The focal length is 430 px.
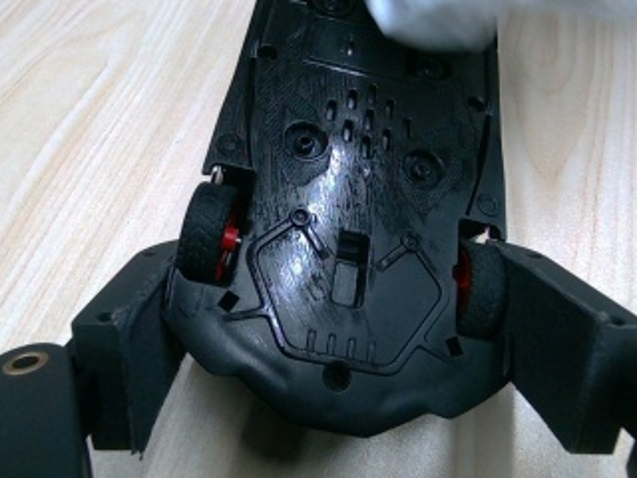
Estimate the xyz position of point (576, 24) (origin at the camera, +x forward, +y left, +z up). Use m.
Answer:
(0.167, -0.097, 0.081)

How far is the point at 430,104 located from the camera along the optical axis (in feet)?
0.316

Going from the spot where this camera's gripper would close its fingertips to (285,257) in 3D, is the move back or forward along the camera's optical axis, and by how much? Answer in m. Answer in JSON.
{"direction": "back", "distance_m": 0.036}

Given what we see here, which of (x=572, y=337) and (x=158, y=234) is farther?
(x=158, y=234)

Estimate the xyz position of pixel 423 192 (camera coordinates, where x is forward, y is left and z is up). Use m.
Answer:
(0.087, -0.021, 0.009)

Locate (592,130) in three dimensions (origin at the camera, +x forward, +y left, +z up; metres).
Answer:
(0.141, -0.087, 0.035)

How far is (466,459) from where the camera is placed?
9.5cm

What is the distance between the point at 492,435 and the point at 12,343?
12.0cm

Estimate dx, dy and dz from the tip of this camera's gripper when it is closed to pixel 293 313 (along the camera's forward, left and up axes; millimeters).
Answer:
(-40, 8, -5)

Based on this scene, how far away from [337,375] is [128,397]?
0.033 metres

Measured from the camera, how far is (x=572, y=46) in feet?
0.530

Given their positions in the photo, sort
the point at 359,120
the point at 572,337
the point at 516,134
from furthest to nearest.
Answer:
the point at 516,134, the point at 359,120, the point at 572,337

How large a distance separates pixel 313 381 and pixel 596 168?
0.377 ft

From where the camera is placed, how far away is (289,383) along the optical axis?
0.226ft

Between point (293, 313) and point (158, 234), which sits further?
point (158, 234)

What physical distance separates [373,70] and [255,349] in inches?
2.59

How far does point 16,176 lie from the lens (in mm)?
136

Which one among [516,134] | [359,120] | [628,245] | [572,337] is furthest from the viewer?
[516,134]

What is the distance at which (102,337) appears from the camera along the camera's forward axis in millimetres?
58

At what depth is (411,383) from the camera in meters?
0.072

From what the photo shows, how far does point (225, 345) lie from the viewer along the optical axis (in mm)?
70

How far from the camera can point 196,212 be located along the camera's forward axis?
0.254ft

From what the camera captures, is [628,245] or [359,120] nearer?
[359,120]

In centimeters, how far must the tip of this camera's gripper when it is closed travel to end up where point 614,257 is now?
7.5

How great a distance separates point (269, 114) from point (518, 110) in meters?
0.097

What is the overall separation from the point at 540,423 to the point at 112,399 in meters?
0.090

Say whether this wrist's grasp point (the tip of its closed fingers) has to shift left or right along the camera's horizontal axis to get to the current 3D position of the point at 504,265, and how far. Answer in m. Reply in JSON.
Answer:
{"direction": "right", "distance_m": 0.031}
